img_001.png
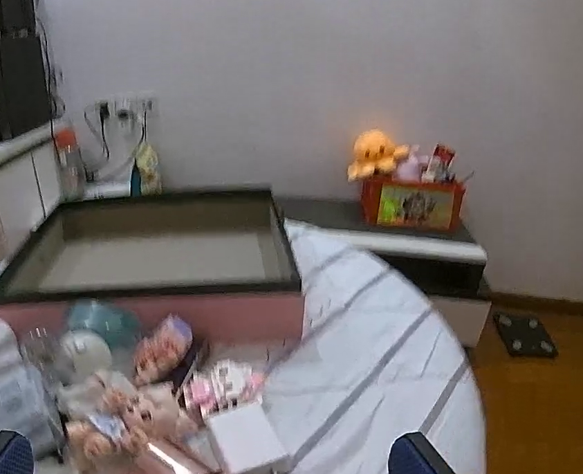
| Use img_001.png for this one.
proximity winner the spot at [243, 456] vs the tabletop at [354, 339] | the spot at [243, 456] |
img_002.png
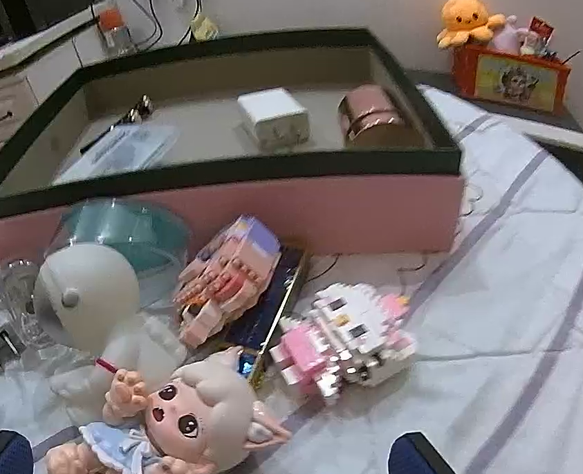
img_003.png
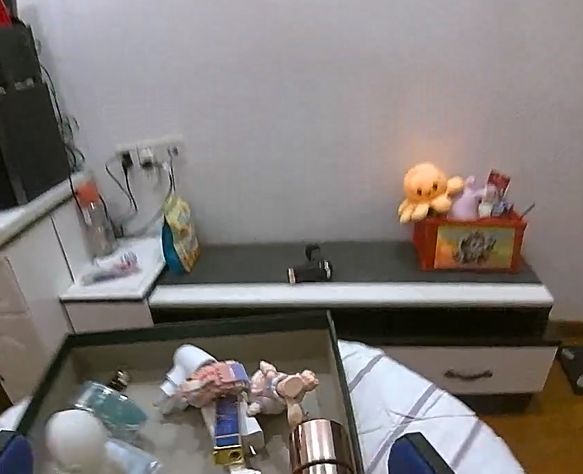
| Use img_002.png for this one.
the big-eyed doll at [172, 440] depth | 11.8 cm |
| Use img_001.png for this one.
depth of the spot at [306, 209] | 147.0 cm |
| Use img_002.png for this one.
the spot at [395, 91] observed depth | 29.3 cm |
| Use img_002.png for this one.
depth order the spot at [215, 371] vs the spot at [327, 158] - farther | the spot at [327, 158] |
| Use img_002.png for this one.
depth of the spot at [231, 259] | 16.8 cm |
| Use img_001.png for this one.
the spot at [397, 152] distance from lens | 135.3 cm |
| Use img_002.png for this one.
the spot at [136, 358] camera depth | 13.8 cm |
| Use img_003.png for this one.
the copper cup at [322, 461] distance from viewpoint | 26.2 cm |
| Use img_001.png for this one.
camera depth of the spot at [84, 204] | 51.3 cm |
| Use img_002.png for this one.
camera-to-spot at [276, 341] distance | 17.5 cm |
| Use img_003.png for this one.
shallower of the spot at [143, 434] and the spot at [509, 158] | the spot at [143, 434] |
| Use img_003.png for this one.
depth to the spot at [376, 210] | 139.8 cm |
